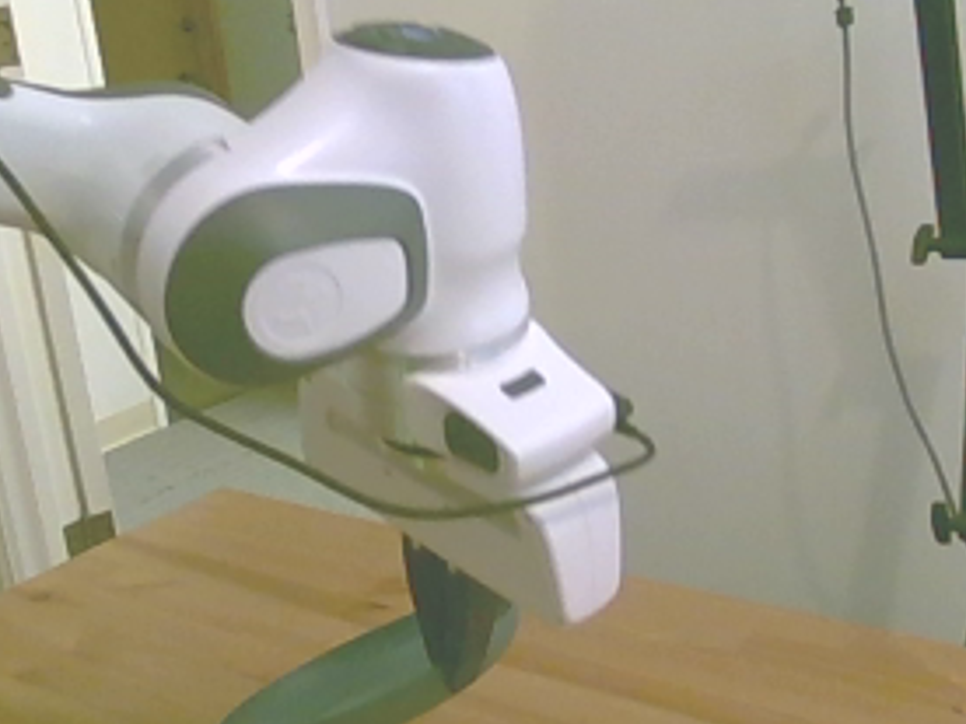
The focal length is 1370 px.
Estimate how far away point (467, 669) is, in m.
0.714
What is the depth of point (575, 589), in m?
0.598
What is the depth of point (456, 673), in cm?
71.0
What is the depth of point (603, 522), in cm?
60.0
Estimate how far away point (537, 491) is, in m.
0.583
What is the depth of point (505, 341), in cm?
60.1
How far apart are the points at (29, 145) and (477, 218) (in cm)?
19.1
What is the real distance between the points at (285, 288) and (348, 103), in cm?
7.9
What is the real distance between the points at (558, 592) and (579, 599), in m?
0.010
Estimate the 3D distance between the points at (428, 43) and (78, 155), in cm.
16.2
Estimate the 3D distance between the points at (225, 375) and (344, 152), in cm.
9.9
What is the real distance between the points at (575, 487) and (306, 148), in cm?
18.7
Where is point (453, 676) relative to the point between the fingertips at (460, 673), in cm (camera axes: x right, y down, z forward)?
-0.4, -0.2, -1.5
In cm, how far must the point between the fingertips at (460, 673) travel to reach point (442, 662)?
1.6
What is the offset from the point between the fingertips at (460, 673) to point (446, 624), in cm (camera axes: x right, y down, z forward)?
-0.8, -3.2, -2.9
